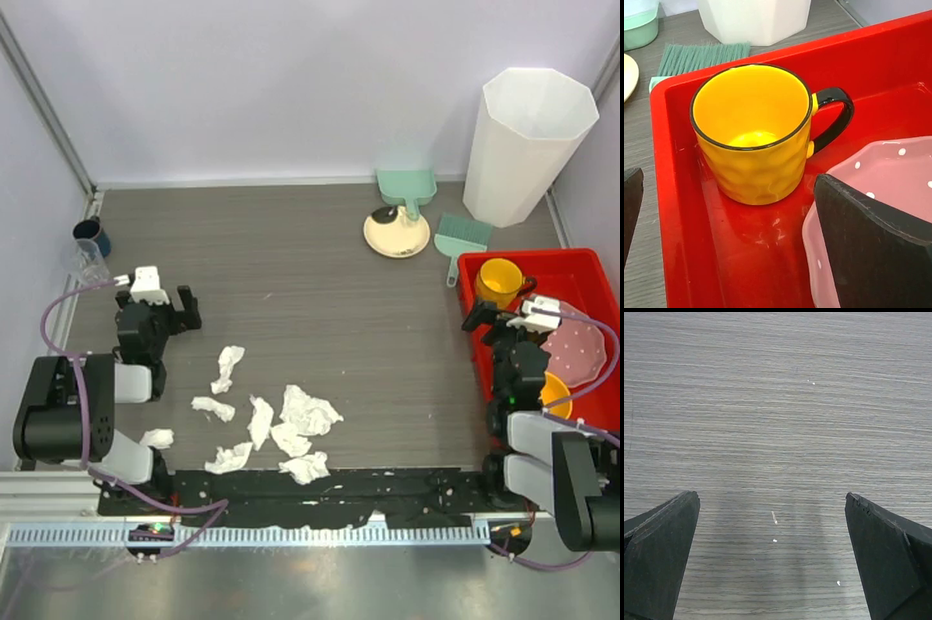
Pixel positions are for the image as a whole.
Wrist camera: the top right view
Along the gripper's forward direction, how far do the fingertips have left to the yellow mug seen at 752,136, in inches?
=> 4.3
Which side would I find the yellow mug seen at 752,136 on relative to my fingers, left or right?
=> right
